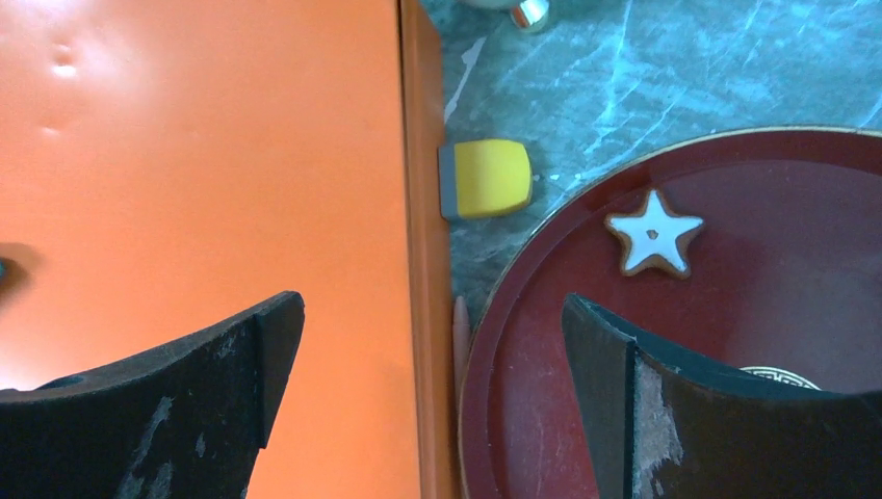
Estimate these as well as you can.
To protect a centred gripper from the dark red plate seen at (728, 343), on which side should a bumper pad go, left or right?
Right
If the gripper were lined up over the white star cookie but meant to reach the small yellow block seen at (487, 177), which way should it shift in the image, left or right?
Left
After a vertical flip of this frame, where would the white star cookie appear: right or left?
Right
